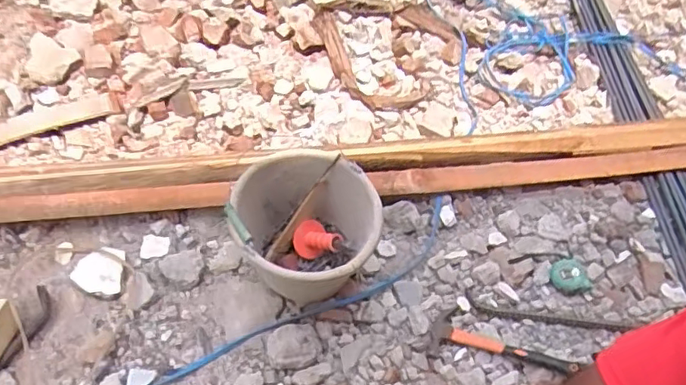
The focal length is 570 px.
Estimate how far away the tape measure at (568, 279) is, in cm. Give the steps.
Opposite edges: (550, 281), (591, 281)
Actual span ≈ 8.4 cm
Apparent span = 591 - 550 = 41 px
Depth = focal length * actual span / apparent span = 570 * 8.4 / 41 = 116.8 cm
